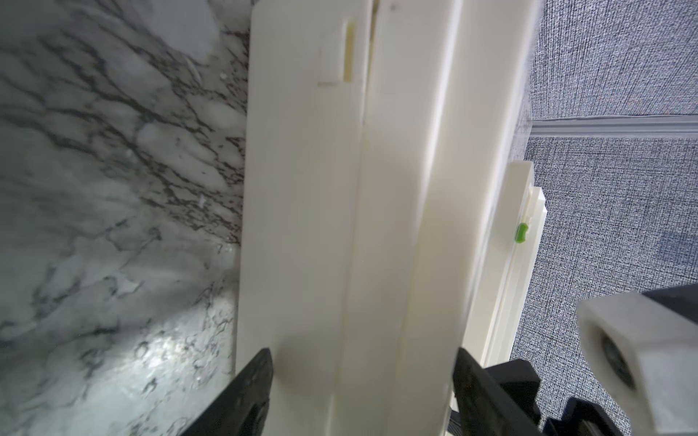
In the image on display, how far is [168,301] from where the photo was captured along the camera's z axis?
9.4 cm

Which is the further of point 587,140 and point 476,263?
point 587,140

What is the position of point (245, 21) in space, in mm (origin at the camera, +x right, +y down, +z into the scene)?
(-42, -72, 93)

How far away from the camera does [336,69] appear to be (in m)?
0.070

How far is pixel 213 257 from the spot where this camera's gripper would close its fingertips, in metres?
0.071

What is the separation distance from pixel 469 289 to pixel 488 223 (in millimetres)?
19

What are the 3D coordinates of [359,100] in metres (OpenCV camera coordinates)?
(0.001, -0.031, 0.067)

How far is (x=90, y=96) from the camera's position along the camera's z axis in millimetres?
68

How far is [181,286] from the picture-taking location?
0.096 m

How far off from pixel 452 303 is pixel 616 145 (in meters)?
0.895

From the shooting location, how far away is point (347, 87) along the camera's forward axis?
6.9cm

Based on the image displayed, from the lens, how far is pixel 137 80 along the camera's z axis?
75 mm

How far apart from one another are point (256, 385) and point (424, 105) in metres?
0.096

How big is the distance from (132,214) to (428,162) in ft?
0.314

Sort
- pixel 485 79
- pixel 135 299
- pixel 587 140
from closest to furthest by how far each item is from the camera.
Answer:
pixel 485 79
pixel 135 299
pixel 587 140

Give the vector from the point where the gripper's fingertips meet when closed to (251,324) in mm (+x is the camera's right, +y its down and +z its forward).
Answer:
(-45, -9, 10)

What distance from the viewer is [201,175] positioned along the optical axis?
0.093 metres

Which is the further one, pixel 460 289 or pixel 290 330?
pixel 290 330

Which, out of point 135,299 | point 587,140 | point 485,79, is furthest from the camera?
point 587,140

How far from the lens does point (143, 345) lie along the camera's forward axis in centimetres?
9.1

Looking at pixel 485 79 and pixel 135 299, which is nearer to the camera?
pixel 485 79

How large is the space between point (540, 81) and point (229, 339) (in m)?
0.751

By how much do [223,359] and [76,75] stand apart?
11.2cm

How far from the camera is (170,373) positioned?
0.100 m

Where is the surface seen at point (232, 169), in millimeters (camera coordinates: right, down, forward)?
(-52, -20, 102)

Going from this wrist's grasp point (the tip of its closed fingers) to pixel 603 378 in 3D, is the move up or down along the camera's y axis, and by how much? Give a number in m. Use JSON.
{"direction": "down", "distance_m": 0.022}

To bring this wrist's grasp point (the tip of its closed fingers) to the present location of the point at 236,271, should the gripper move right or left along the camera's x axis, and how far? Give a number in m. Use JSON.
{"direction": "left", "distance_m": 0.055}
